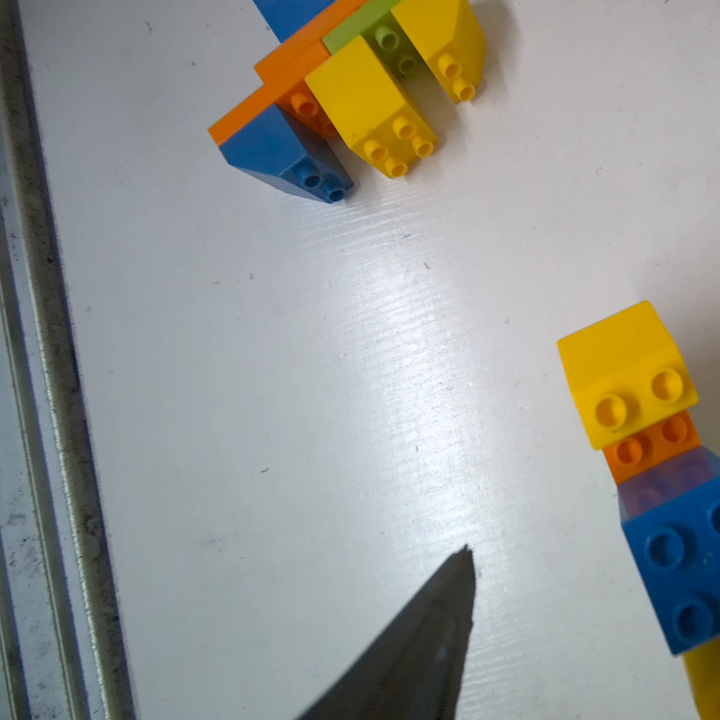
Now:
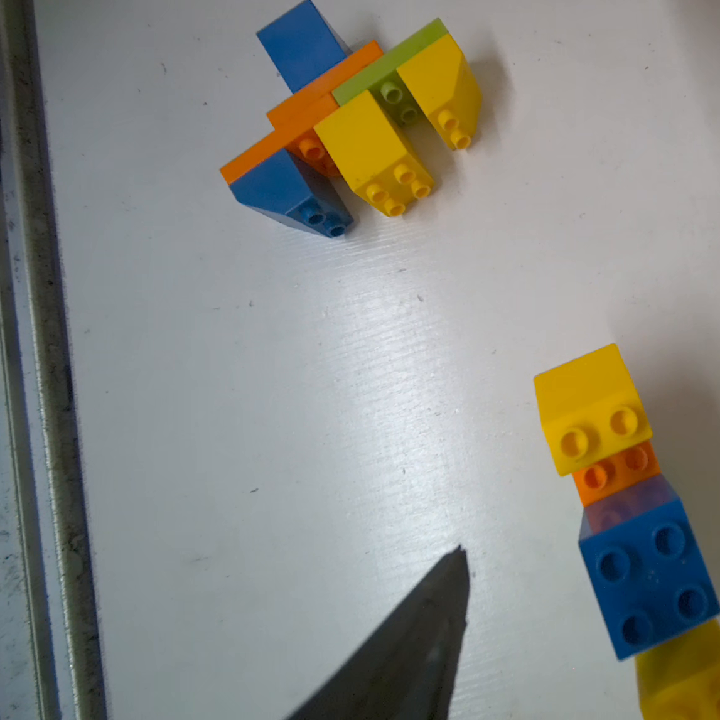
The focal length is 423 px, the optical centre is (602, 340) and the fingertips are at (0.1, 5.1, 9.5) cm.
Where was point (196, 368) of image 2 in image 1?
[199, 345]
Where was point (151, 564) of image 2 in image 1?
[167, 546]
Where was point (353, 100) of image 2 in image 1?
[345, 47]
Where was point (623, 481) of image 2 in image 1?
[660, 455]
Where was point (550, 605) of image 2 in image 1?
[573, 586]
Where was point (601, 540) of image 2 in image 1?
[648, 521]
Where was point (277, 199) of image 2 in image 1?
[270, 159]
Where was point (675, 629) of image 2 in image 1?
out of view
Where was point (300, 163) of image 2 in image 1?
[292, 120]
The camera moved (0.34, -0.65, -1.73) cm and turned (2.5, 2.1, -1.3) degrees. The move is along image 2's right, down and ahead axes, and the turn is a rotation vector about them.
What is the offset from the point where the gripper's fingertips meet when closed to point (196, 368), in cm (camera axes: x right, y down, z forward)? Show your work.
Same point in image 1: (199, 345)
Lens distortion: small
Corrected for the turn = (199, 345) rotated by (-2.5, -2.1, 1.3) degrees = (168, 354)
Disparity in x = 168 - 196 = -28 px
Pixels from centre = 168 - 602 = -434 px
Depth = (focal length · move right - pixels from centre · move ahead) / disparity = (423 · 0.34 - (-434) · (-1.73)) / (-28) = (143.82 - 750.82) / (-28) = -607 / (-28) = 21.7 cm
Right of the camera = (x - centre x) · depth / focal length = (196 - 602) · 21.7 / 423 = -20.8 cm
Down from the camera = (y - centre y) · depth / focal length = (368 - 340) · 21.7 / 423 = 1.4 cm
From the fingertips = (right, down, depth) - fingertips = (-20.8, 1.4, 21.7) - (0.1, 5.1, 9.5) = (-20.9, -3.7, 12.2) cm
Between the fingers? no
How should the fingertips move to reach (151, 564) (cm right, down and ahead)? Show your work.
Same point in image 1: (167, 546)
Lens distortion: small
Corrected for the turn = (167, 546) rotated by (-2.5, -2.1, 1.3) degrees = (118, 568)
Disparity in x = 118 - 151 = -33 px
Pixels from centre = 118 - 602 = -484 px
Depth = (focal length · move right - pixels from centre · move ahead) / disparity = (423 · 0.34 - (-484) · (-1.73)) / (-33) = (143.82 - 837.32) / (-33) = -693.5 / (-33) = 21.0 cm
Right of the camera ≈ -22.5 cm
Down from the camera ≈ 10.4 cm
From the fingertips = (right, down, depth) - fingertips = (-22.5, 10.4, 21.0) - (0.1, 5.1, 9.5) = (-22.6, 5.3, 11.5) cm
Between the fingers? no
